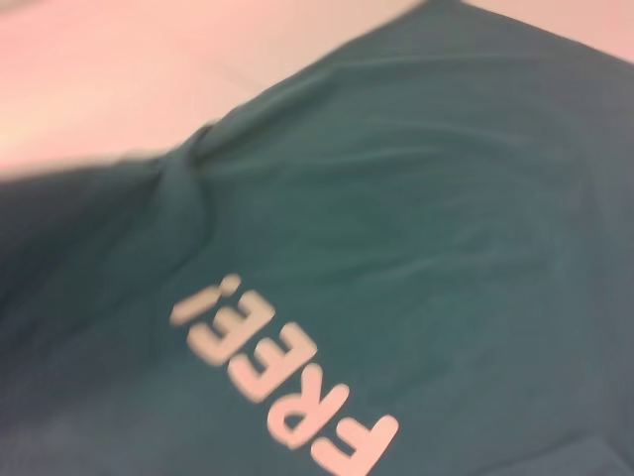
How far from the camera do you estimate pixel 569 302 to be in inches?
16.45

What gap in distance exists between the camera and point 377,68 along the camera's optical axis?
0.65 metres

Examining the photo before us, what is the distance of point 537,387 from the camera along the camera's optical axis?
0.37 metres

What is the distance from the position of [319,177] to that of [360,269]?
0.11 meters

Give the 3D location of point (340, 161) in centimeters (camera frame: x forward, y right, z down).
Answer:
(54.2, 1.5, -7.1)

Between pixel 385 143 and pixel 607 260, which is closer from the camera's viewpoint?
pixel 607 260

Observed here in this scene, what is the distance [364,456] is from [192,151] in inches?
12.54

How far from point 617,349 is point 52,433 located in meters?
0.36

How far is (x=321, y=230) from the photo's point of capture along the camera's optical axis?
0.48 m

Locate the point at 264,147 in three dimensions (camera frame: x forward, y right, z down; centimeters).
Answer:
(55.7, -5.5, -8.6)

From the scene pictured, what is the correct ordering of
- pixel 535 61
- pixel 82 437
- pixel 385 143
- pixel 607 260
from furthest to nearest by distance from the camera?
pixel 535 61, pixel 385 143, pixel 607 260, pixel 82 437

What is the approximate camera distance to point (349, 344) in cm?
40.3

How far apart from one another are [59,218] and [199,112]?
19.6cm

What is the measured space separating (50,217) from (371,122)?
11.82 inches

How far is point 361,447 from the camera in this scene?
352 mm

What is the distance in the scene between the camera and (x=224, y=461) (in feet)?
1.15

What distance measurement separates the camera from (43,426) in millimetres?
373

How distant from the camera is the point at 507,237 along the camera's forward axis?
46.5 cm

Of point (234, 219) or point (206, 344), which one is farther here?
point (234, 219)

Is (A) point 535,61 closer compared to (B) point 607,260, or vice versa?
(B) point 607,260

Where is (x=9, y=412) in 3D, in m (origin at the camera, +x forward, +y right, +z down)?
(0.382, -0.198, 0.109)

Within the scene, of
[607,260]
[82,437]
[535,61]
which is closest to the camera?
[82,437]

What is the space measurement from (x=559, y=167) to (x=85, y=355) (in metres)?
0.41
